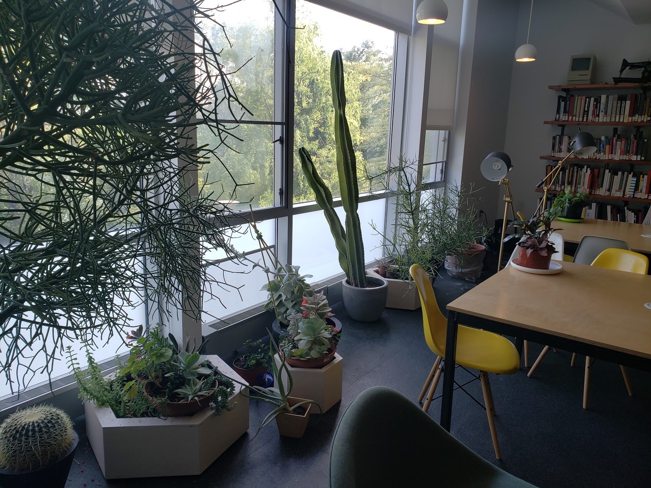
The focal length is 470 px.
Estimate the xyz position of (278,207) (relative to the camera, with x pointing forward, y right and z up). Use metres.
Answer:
(3.50, -0.35, 0.27)

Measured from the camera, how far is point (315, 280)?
166 inches

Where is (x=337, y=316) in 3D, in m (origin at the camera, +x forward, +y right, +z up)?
(4.05, 0.10, -0.63)

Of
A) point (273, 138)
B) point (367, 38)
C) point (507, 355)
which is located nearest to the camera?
point (507, 355)

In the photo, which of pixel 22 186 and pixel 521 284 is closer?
pixel 22 186

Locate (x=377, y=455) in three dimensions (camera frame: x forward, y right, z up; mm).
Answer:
(1140, 126, -515)

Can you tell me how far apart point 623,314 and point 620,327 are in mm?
200

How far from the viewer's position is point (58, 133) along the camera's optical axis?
61 centimetres

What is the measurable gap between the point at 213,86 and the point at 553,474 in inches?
93.6

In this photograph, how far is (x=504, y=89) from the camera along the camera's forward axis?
6.58 meters

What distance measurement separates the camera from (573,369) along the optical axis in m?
3.27

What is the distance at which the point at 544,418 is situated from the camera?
2.67m

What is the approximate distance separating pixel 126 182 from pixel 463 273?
501cm

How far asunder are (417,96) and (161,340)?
12.5 feet

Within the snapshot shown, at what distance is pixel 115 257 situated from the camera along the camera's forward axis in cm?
83

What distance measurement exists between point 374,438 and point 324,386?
1513mm

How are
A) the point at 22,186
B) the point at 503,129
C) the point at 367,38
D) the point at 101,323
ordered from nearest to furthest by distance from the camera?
1. the point at 101,323
2. the point at 22,186
3. the point at 367,38
4. the point at 503,129

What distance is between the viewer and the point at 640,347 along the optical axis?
1718 millimetres

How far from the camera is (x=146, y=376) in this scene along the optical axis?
7.14ft

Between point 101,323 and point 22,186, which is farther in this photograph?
point 22,186

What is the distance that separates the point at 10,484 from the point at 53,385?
1.95ft

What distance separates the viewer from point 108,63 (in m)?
0.54

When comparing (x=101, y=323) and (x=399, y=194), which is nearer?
(x=101, y=323)
